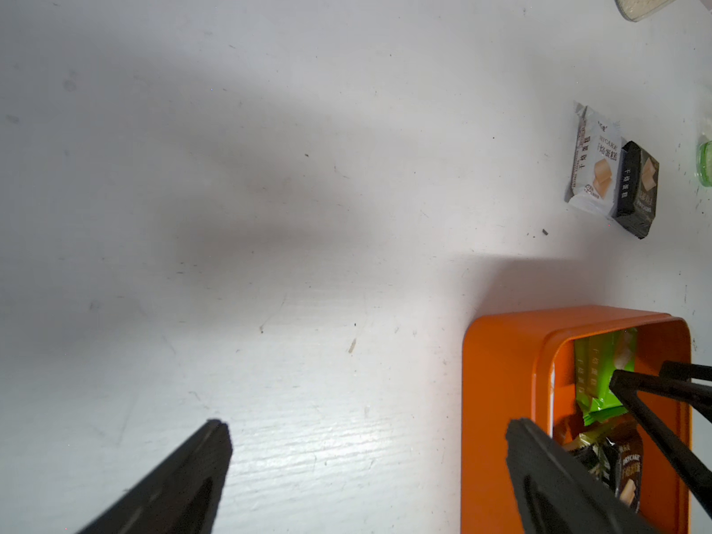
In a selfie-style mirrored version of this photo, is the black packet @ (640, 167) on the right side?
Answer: no
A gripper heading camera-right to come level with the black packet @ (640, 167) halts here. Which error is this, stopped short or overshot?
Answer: stopped short
